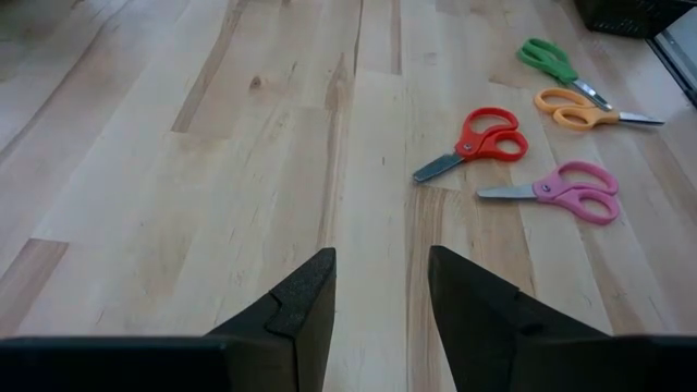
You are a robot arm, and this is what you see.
Query: Operator question: how far should I jog the arm left/right and up/down to center on the orange scissors located at (579, 110)? A rough figure will do. Say it as you would aloud.
Result: Twenty centimetres to the right / two centimetres up.
Query: In which direction and by how much should the end effector translate sideways to align with the red scissors located at (475, 146)? A rough figure will do. Say it as you would aloud.
Result: Nine centimetres to the right.
Query: Determine whether the pink scissors located at (552, 191) is positioned to the right of the gripper in the frame. True or false?
Result: True.
Query: Would the orange scissors located at (579, 110) remain out ahead of the end effector after it moves 20 centimetres forward? True or false?
Result: True.
Query: Along the gripper's pointing direction, would the pink scissors located at (552, 191) lie beyond a 9.4 centimetres advance? True or false?
Result: True.
